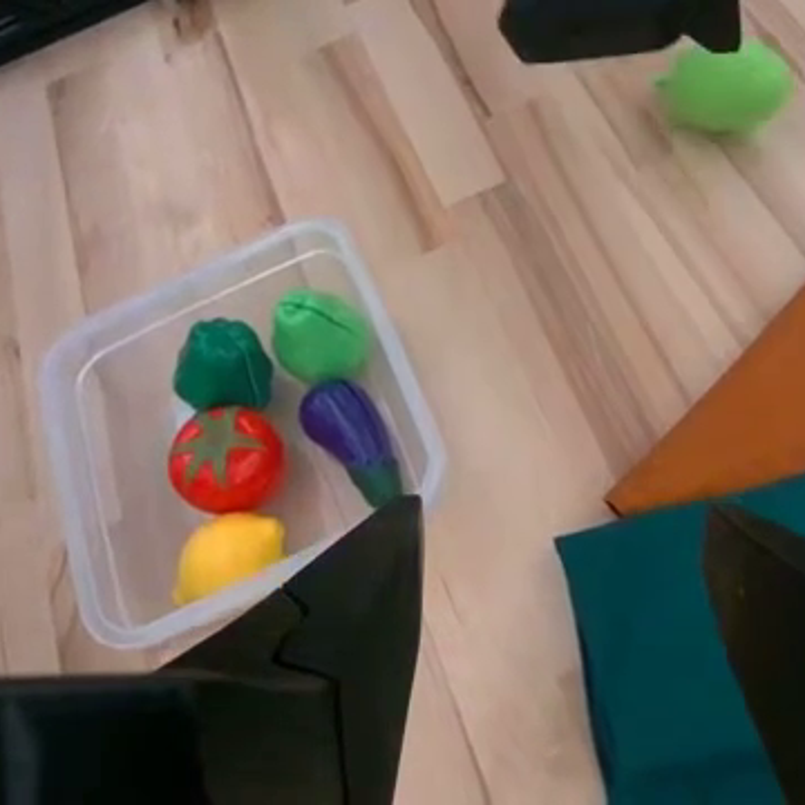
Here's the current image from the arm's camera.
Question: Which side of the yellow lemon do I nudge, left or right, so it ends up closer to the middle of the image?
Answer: Left.

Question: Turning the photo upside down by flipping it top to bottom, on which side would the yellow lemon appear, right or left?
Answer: Left.

